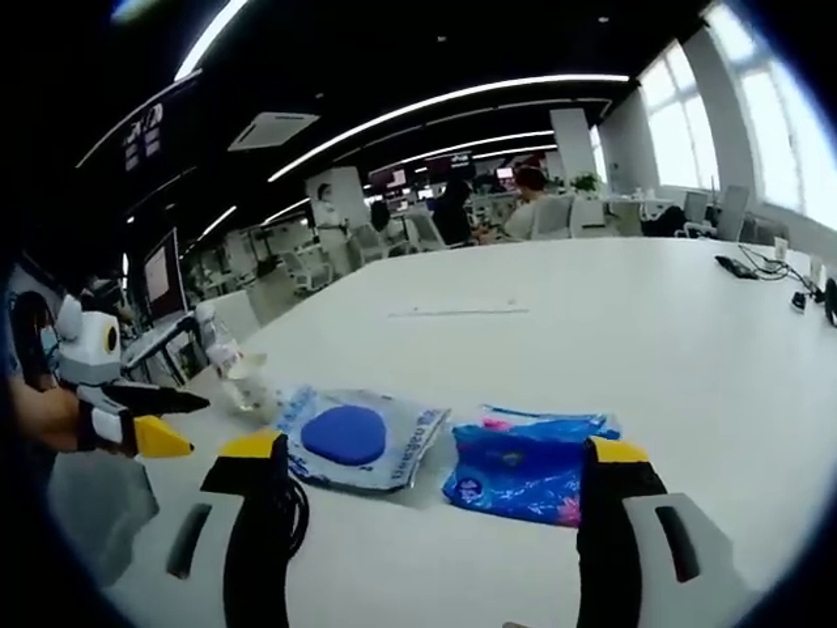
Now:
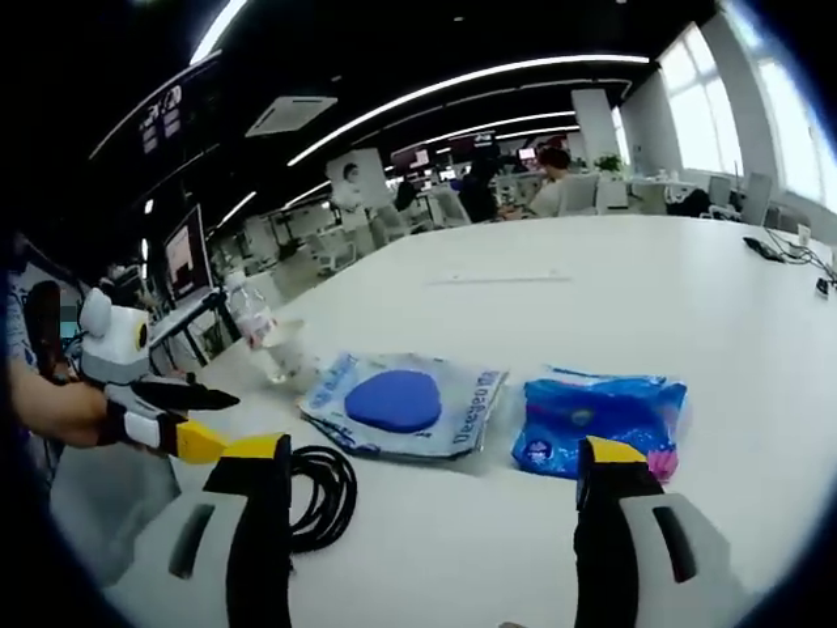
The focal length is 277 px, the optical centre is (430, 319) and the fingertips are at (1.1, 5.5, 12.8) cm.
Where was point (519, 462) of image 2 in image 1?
[450, 498]
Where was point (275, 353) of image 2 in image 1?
[240, 386]
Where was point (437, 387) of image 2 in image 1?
[383, 424]
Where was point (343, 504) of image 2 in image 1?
[297, 525]
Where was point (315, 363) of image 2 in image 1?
[277, 396]
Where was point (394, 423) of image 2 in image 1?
[342, 456]
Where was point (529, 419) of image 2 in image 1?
[461, 459]
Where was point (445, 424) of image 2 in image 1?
[386, 460]
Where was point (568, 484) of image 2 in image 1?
[496, 520]
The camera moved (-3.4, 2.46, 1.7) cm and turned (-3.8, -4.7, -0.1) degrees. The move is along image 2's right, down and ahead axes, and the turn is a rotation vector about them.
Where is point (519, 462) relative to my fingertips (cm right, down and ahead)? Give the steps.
In image 1: (450, 498)
Lens distortion: too large to triangulate
Depth ≈ 17.6 cm
Right of the camera ≈ 6.5 cm
Down from the camera ≈ 10.5 cm
From the fingertips = (right, down, depth) − fingertips = (6.5, 10.5, 17.6) − (1.1, 5.5, 12.8) = (5.4, 5.0, 4.8) cm
Between the fingers? no
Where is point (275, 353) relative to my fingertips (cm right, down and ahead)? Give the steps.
In image 1: (240, 386)
Lens distortion: too large to triangulate
Depth ≈ 29.7 cm
Right of the camera ≈ -18.9 cm
Down from the camera ≈ 4.2 cm
From the fingertips = (right, down, depth) − fingertips = (-18.9, 4.2, 29.7) − (1.1, 5.5, 12.8) = (-20.0, -1.3, 16.9) cm
Between the fingers? no
